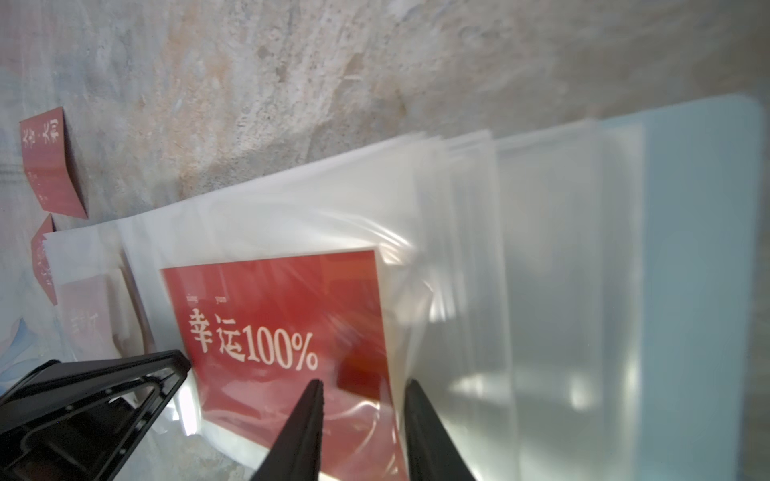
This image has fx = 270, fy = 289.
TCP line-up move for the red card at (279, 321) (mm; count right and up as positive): [-42, 1]
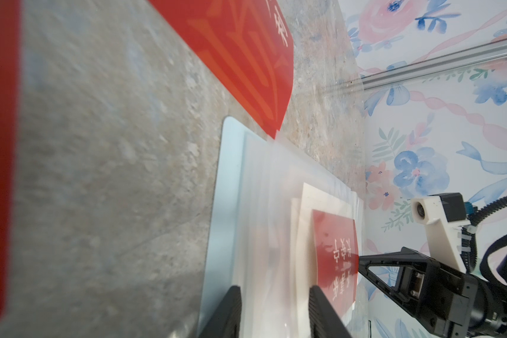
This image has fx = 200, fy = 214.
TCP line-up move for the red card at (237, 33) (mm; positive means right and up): [-19, 105]
